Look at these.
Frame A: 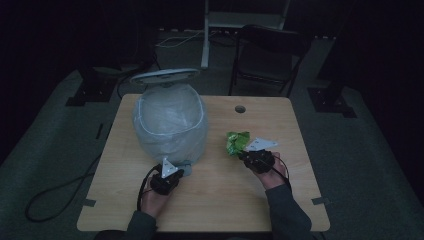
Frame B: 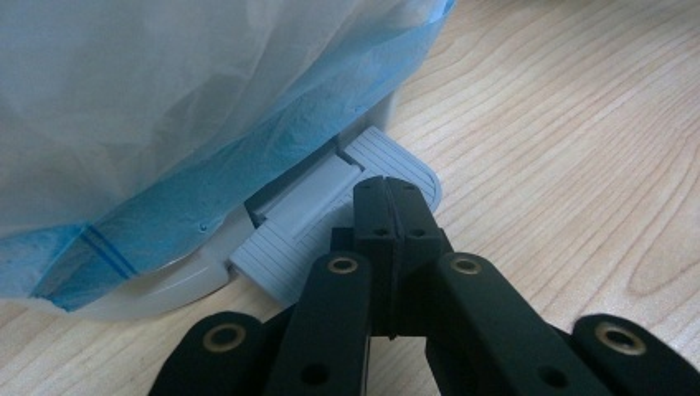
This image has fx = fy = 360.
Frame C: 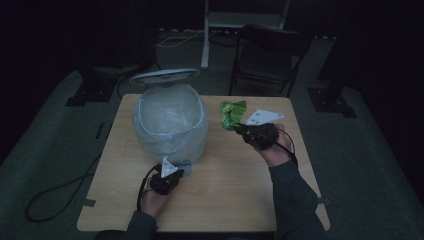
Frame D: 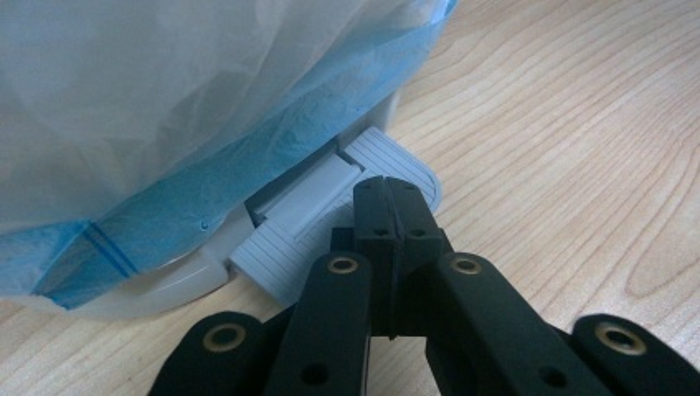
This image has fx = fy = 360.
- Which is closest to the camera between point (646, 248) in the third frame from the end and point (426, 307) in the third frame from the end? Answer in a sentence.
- In the comparison between point (646, 248) in the third frame from the end and point (426, 307) in the third frame from the end, the closer to the camera is point (426, 307) in the third frame from the end.
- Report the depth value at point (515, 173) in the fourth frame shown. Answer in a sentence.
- Along the camera's viewing axis, point (515, 173) in the fourth frame shown is 14.2 cm out.
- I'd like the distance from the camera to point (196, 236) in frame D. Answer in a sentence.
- The camera sees point (196, 236) in frame D at a depth of 7.7 cm.
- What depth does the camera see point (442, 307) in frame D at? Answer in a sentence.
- The z-distance from the camera to point (442, 307) in frame D is 6.4 cm.
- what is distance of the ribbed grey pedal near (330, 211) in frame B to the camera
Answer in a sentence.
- The distance from the camera to the ribbed grey pedal near (330, 211) in frame B is 11.7 cm.
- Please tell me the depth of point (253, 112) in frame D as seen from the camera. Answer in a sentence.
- Point (253, 112) in frame D sits 6.1 cm from the camera.
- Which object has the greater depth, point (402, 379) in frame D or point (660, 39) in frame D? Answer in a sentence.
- In terms of distance to the camera, between point (402, 379) in frame D and point (660, 39) in frame D the larger belongs to point (660, 39) in frame D.
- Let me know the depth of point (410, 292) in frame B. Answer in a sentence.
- The estimated depth of point (410, 292) in frame B from the camera is 7.8 cm.
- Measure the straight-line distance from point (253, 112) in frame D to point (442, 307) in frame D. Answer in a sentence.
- From point (253, 112) in frame D to point (442, 307) in frame D it is 4.8 cm.
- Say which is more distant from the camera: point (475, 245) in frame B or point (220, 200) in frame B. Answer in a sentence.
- Of the pair point (475, 245) in frame B and point (220, 200) in frame B, the one farther out is point (475, 245) in frame B.
